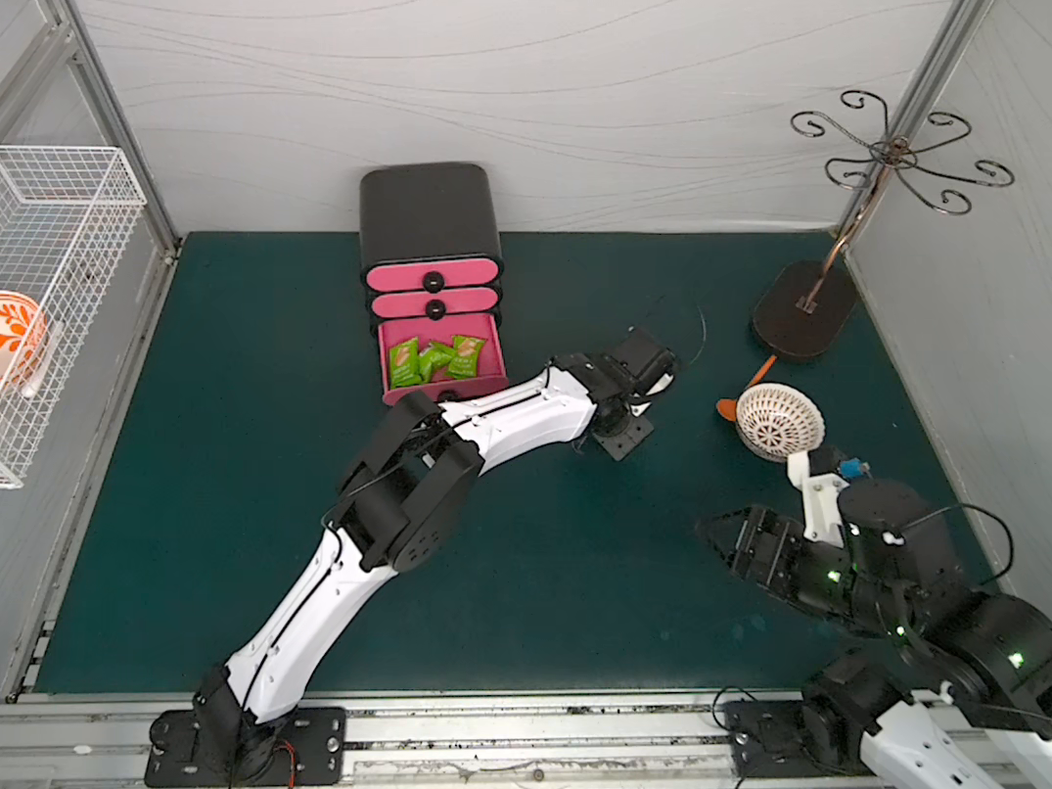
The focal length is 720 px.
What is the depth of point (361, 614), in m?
0.652
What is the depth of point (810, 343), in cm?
108.4
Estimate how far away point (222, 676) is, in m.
0.655
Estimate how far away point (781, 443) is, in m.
0.976
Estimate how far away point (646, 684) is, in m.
0.796
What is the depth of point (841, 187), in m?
0.829
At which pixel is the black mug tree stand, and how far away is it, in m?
(806, 306), 1.122 m
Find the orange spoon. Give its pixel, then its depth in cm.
(726, 406), 101.1 cm
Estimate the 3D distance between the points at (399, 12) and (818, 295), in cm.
74.8
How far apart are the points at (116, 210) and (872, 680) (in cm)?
89.0
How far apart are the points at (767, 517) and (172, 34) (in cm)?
94.5
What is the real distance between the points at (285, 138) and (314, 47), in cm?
16.0
